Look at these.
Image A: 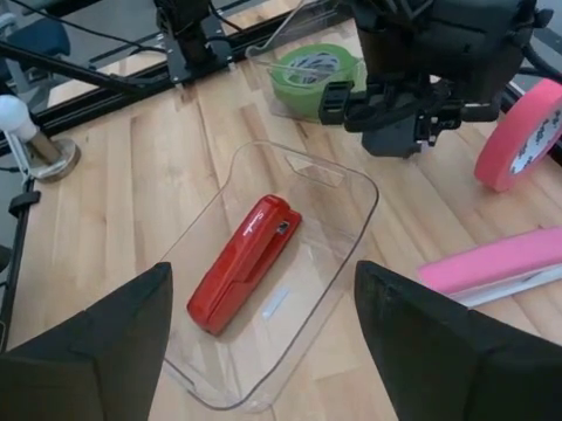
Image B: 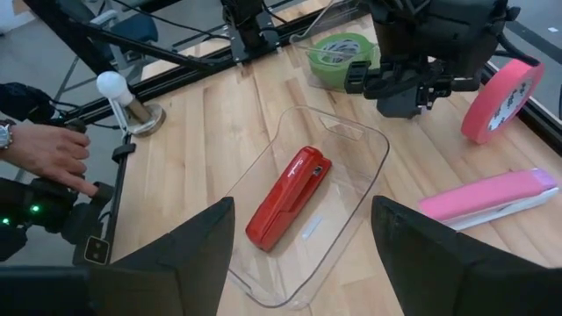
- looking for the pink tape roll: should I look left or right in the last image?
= right
